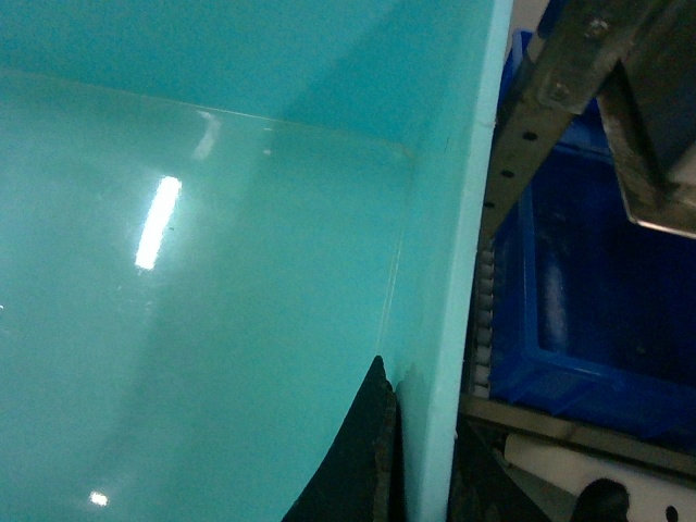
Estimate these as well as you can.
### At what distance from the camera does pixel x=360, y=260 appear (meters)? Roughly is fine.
0.18 meters

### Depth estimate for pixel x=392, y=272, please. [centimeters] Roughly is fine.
18 centimeters

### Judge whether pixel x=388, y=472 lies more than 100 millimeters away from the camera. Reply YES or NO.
NO

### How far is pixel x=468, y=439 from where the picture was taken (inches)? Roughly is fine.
3 inches

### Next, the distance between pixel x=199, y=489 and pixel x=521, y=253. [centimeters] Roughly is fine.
55 centimeters

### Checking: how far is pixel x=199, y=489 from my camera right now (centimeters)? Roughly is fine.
16 centimeters

